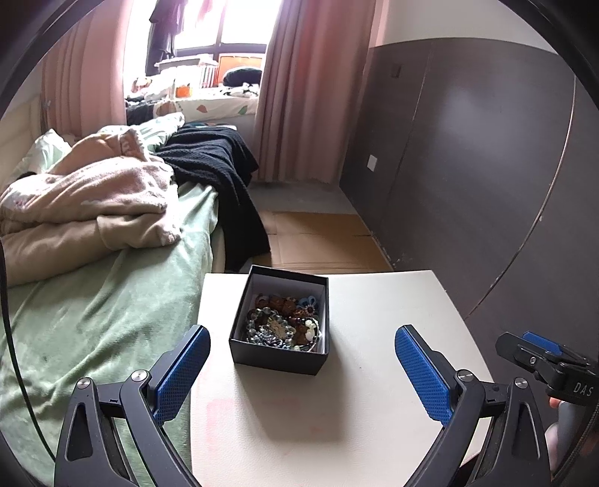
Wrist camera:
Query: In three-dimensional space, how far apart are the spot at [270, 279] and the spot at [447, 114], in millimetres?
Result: 934 mm
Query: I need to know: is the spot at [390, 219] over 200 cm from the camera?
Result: no
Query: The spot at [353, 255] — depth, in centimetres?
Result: 115.4 cm
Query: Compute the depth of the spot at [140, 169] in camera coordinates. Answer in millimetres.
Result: 381 mm
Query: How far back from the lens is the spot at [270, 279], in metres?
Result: 0.308 m
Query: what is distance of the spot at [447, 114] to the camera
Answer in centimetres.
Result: 64.1 cm
